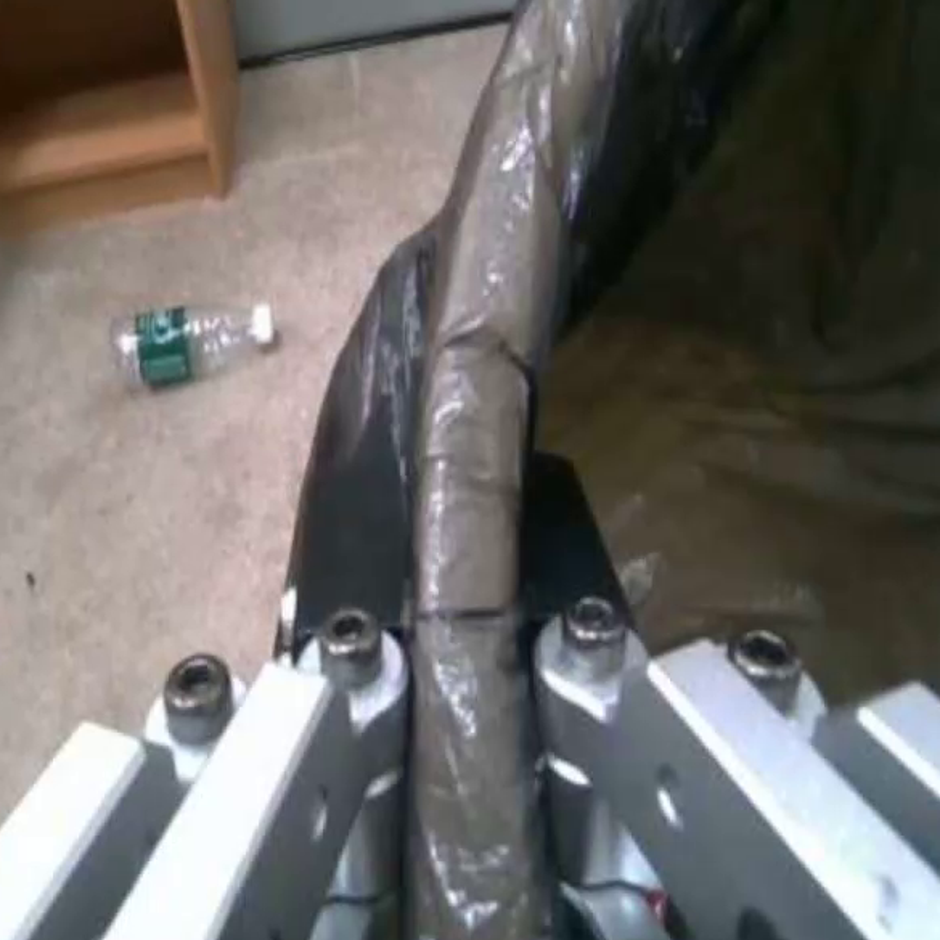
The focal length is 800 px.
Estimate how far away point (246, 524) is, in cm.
75.5
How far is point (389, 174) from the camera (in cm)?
108.1
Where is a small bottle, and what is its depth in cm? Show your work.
Position in the image: (171, 344)
Edge pixels: (116, 359), (272, 320)
Apparent size = √((272 - 116)² + (359 - 320)²) = 161 px
True size ≈ 17.0 cm
Distance = focal length · true size / apparent size = 800 · 17.0 / 161 = 84.5 cm
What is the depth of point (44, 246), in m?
1.08
